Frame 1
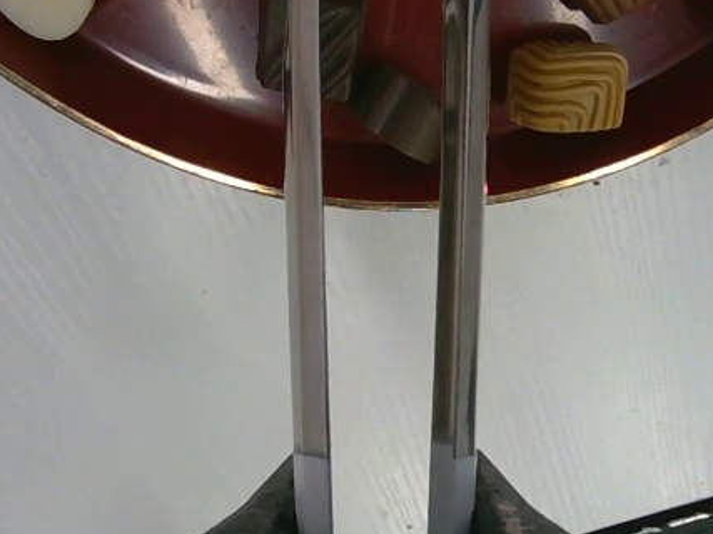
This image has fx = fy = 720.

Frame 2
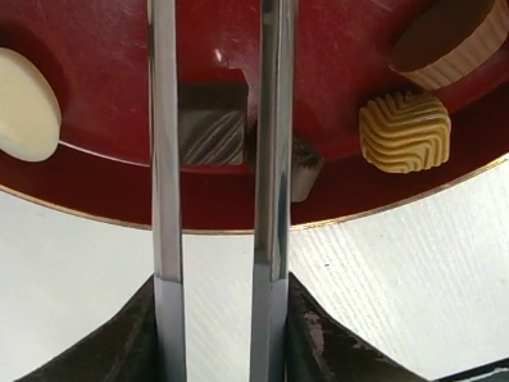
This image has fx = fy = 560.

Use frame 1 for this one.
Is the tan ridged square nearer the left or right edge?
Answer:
Right.
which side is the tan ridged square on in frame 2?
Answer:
Right.
